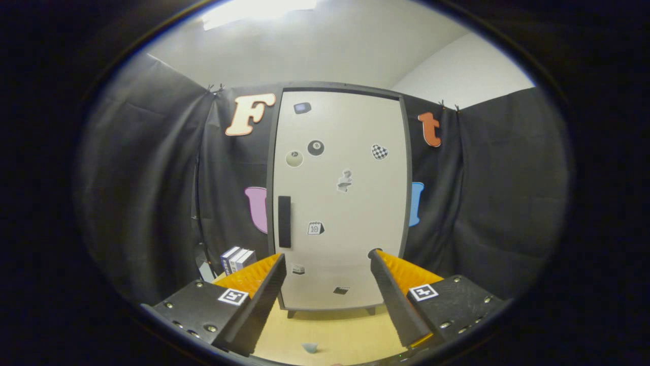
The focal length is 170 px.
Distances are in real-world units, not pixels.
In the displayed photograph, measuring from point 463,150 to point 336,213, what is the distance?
104.9cm

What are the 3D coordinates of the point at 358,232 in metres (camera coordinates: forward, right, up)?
(0.405, 0.074, -0.125)

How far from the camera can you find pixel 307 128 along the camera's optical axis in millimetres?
390

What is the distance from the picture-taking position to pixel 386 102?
404 mm

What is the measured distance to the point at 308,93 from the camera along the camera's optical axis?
0.39 m

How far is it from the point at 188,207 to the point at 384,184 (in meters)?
1.03

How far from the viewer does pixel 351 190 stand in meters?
0.40

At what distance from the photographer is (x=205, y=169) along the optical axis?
76.5cm

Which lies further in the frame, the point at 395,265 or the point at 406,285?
the point at 395,265

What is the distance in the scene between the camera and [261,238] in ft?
2.62

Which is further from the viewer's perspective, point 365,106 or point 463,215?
point 463,215

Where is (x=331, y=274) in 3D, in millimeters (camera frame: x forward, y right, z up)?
(405, 7, -269)

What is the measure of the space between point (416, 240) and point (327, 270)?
0.70 m

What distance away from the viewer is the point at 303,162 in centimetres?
39.0

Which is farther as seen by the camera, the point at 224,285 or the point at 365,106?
the point at 365,106

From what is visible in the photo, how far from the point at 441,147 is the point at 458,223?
573 mm

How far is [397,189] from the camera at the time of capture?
0.41 m

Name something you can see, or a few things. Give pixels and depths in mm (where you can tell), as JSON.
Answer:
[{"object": "desk", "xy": [335, 330]}, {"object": "cabinet door", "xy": [340, 199], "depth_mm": 399}, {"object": "handle", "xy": [285, 222], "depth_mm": 382}]
